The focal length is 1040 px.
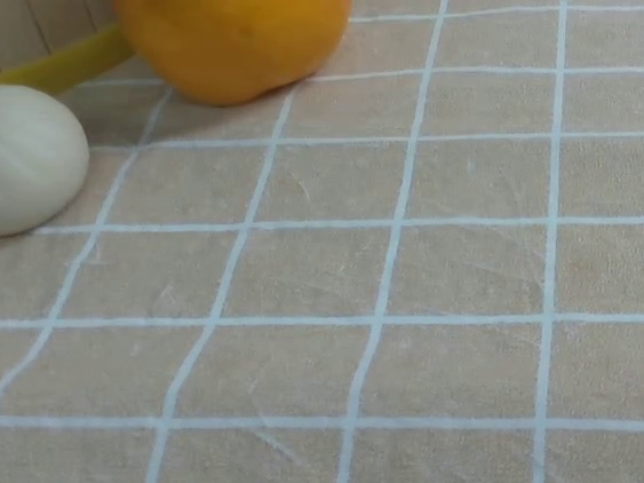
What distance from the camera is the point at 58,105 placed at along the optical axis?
367mm

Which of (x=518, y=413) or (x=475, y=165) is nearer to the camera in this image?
(x=518, y=413)

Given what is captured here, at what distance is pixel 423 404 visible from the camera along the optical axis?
0.28m

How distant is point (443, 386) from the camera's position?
0.28 metres

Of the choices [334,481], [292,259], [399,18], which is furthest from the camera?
[399,18]

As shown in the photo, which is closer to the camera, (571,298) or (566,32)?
(571,298)

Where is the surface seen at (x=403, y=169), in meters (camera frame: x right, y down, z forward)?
(0.027, -0.024, 0.349)

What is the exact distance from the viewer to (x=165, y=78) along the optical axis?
38.3 cm

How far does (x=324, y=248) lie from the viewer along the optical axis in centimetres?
32.9

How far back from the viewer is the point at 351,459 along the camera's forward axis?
0.27m

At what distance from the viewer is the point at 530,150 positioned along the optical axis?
342mm

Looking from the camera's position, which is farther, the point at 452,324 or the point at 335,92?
the point at 335,92

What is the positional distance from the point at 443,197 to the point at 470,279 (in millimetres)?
38

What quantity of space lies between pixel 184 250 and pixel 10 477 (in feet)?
0.28

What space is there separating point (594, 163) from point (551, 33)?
0.261 feet

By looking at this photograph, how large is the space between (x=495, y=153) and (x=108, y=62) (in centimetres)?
16.6

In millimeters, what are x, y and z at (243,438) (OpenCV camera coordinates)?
(-20, 52, 282)

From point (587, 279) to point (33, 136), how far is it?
182mm

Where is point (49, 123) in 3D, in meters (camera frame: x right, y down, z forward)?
(-0.087, -0.039, 0.359)

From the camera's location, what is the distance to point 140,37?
0.37 metres

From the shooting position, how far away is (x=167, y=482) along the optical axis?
0.28 metres

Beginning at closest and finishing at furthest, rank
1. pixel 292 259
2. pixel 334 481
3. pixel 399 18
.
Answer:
pixel 334 481 → pixel 292 259 → pixel 399 18
